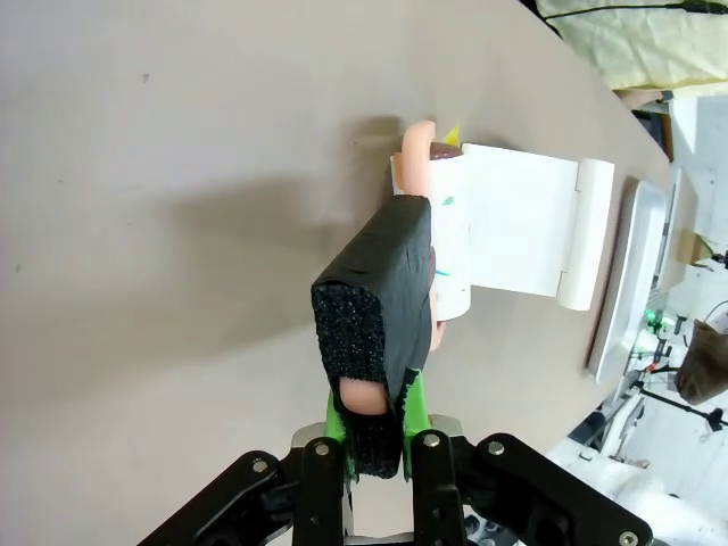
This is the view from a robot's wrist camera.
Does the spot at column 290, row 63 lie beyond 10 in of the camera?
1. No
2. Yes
1. No

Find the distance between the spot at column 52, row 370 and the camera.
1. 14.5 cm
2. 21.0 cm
1. 14.5 cm

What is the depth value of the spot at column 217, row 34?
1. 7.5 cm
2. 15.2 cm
2. 15.2 cm

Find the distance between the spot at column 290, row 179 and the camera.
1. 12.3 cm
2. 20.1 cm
2. 20.1 cm

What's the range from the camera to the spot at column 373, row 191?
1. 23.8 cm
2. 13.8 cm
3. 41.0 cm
1. 23.8 cm

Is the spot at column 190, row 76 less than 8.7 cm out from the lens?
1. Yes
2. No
2. No

